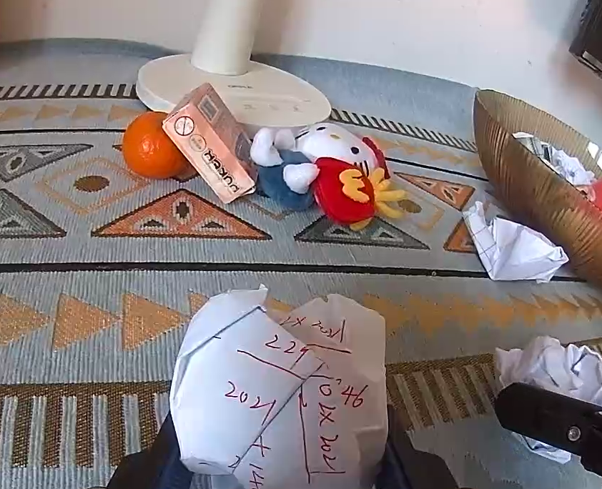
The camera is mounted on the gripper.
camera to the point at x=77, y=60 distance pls 0.345 m
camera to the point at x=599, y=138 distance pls 0.619 m
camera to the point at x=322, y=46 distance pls 0.434 m
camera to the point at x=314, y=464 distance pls 0.080 m
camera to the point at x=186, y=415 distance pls 0.086 m
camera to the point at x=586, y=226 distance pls 0.236 m
